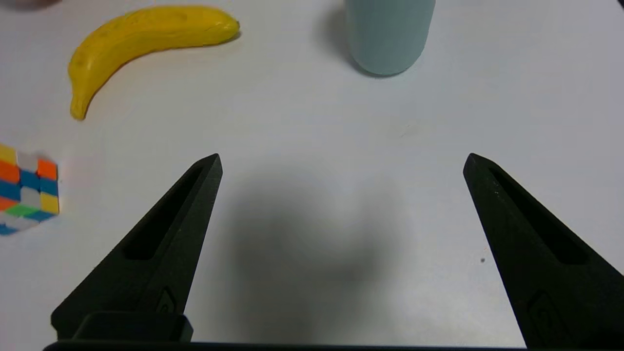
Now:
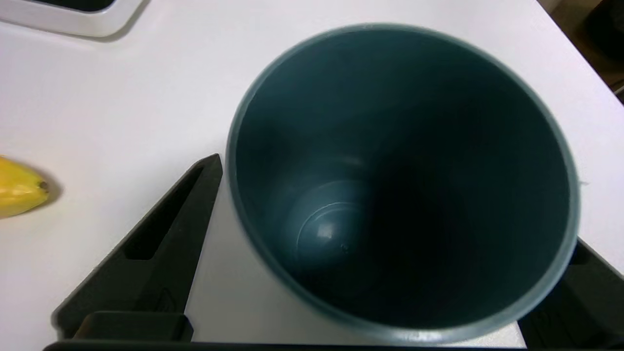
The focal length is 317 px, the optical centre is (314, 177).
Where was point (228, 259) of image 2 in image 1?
[324, 58]
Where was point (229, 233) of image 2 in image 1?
[324, 47]
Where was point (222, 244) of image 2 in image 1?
[321, 52]
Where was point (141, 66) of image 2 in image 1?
out of view
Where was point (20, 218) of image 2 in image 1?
[221, 46]
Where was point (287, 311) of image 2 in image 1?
[355, 79]
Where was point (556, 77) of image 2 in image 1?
out of view
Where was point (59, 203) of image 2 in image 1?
[238, 39]
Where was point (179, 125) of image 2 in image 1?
out of view
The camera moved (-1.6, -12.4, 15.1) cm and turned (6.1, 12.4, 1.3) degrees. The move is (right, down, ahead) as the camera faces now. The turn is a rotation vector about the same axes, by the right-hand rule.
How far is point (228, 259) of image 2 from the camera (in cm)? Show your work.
Match in image 1: (324, 58)
Lens distortion: small
Without the rotation = (324, 58) rotated by (-6.1, -12.4, -1.3) degrees = (253, 94)
Parallax in y = 94 - 259 = -165 px
Pixels from centre = 94 - 177 = -83 px
Depth = (focal length · move down - pixels from centre · move ahead) / parallax = (317 · (-12.4) - (-83) · 15.1) / (-165) = (-3930.8 - (-1253.3)) / (-165) = -2677.5 / (-165) = 16.2 cm
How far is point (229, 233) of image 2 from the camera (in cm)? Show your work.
Match in image 1: (324, 47)
Lens distortion: small
Without the rotation = (324, 47) rotated by (-6.1, -12.4, -1.3) degrees = (253, 84)
Parallax in y = 84 - 233 = -149 px
Pixels from centre = 84 - 177 = -93 px
Depth = (focal length · move down - pixels from centre · move ahead) / parallax = (317 · (-12.4) - (-93) · 15.1) / (-149) = (-3930.8 - (-1404.3)) / (-149) = -2526.5 / (-149) = 17.0 cm
